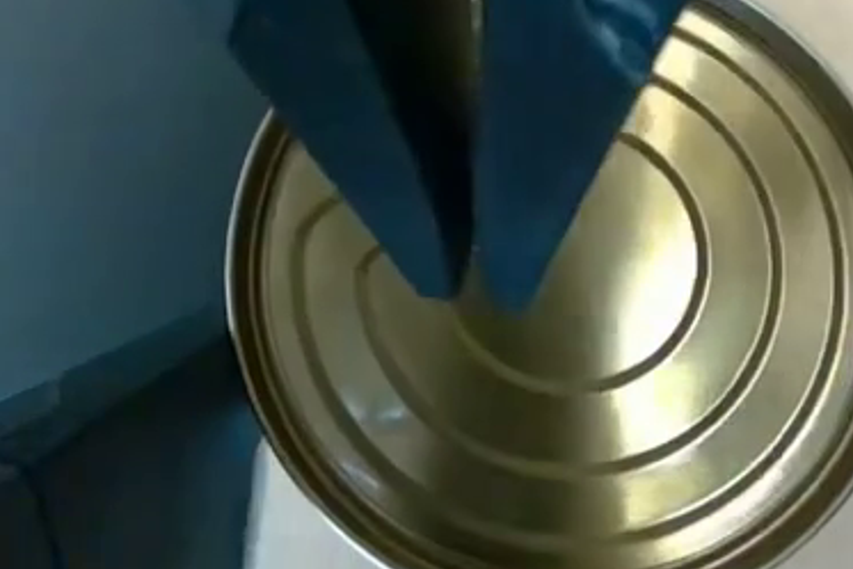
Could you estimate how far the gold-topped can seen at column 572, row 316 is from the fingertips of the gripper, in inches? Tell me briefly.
Estimated at 0.9in.
